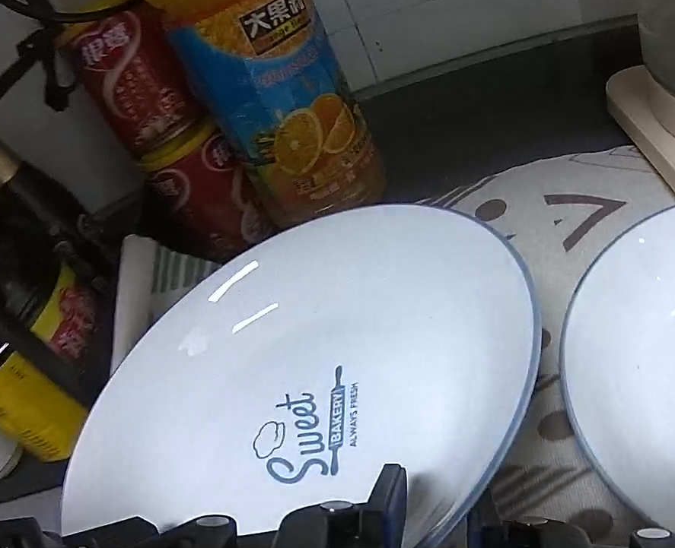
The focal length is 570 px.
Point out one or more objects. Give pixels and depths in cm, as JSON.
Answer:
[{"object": "orange juice bottle", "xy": [269, 80], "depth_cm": 28.6}, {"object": "patterned cloth", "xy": [573, 216], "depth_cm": 28.1}]

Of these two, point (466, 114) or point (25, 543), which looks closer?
point (25, 543)

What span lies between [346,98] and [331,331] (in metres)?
0.161

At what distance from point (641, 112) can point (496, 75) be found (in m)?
0.106

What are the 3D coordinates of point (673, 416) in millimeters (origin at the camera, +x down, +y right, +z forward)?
(54, 133, 192)

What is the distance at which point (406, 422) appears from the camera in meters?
0.178

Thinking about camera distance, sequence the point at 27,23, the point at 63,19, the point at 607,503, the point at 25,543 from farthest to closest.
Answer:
the point at 27,23, the point at 63,19, the point at 607,503, the point at 25,543

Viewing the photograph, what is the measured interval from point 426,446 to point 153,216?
27.1 centimetres

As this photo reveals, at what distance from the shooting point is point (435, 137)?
1.211 feet

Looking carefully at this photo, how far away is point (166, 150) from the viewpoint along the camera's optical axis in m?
0.333

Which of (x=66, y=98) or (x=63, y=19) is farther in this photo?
(x=66, y=98)

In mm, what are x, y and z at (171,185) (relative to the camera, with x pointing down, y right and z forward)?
(-57, -106, 347)

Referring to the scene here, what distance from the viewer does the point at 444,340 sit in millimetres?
185

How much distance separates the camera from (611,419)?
0.186 m

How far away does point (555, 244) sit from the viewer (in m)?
0.277

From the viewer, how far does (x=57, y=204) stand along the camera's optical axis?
33.2 cm

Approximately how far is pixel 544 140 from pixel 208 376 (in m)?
0.244

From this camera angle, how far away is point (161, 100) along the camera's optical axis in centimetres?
32.1
